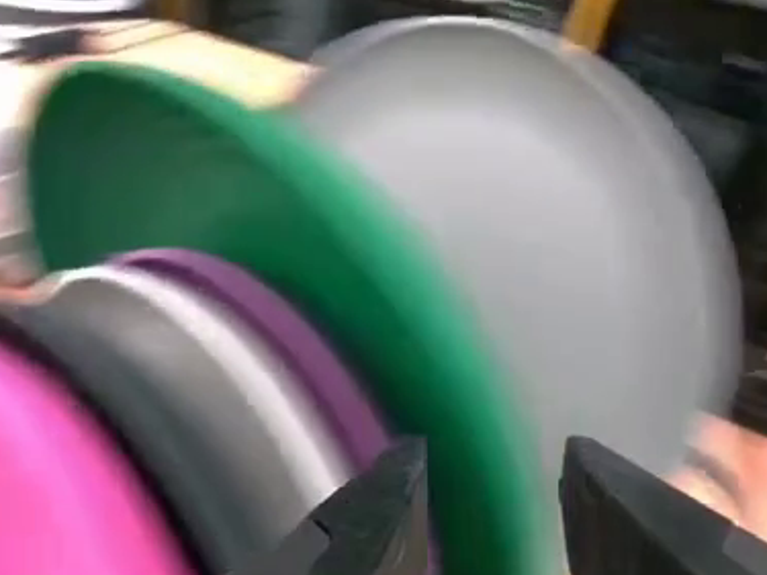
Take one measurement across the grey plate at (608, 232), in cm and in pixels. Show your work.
Actual size ≈ 20.6 cm
Opposite edges: (411, 21), (696, 416)
Size in pixels = √((696 - 411)² + (416 - 21)²) = 487 px
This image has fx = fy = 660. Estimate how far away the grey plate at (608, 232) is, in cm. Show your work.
Depth = focal length · actual size / size in pixels = 660 · 20.6 / 487 = 27.9 cm
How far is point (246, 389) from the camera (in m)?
0.159
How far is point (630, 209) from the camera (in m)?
0.257
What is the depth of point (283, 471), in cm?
15.3
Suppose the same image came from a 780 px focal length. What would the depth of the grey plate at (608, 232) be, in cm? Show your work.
Depth = focal length · actual size / size in pixels = 780 · 20.6 / 487 = 33.0 cm
